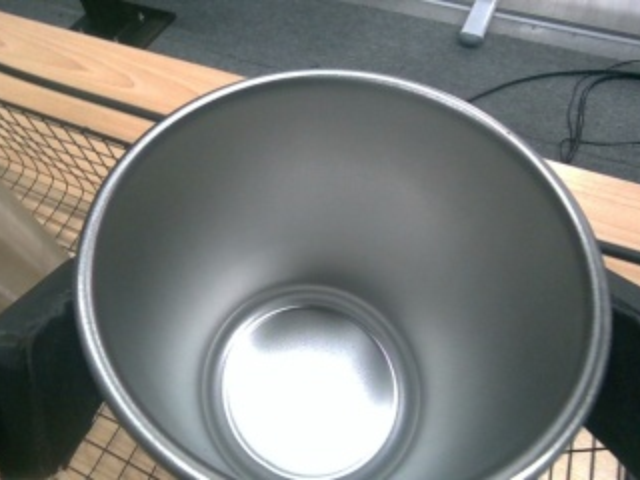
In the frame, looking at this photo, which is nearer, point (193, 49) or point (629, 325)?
point (629, 325)

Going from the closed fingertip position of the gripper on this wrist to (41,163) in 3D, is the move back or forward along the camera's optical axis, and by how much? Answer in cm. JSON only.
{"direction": "forward", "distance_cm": 17.7}

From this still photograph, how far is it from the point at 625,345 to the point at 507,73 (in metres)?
1.470

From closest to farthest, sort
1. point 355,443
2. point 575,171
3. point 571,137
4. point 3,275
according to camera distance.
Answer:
point 355,443
point 3,275
point 575,171
point 571,137

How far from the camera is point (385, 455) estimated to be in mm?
99

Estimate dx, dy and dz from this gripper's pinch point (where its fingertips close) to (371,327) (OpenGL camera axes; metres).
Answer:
(0.014, -0.017, -0.004)

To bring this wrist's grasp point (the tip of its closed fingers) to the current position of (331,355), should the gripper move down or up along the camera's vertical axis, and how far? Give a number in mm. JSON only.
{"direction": "down", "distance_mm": 23}

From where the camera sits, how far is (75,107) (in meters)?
0.322

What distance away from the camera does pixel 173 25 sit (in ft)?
4.723

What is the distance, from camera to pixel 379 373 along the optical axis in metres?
0.111

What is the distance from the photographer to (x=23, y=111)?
215 mm

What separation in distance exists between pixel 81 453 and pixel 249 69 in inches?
51.21

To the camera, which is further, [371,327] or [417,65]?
[417,65]

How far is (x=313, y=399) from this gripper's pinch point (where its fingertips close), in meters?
0.033

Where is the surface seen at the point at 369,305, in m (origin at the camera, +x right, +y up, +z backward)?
(0.013, -0.017, -0.115)

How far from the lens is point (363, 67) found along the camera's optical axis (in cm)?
134.4

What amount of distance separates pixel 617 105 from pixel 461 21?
537 mm

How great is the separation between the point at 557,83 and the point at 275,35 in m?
0.870

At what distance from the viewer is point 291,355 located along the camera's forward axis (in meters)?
0.113

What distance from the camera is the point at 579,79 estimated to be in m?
1.333

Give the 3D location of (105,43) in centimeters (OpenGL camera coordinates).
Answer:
(-18.8, 17.2, -36.4)

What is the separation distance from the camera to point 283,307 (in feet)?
0.393

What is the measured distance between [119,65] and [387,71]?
1116 mm

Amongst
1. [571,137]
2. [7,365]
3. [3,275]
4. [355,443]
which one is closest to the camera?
[7,365]

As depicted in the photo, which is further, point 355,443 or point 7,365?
point 355,443

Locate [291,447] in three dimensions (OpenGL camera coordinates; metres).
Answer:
(-0.007, -0.048, -0.099)

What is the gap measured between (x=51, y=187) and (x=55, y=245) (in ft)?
0.311
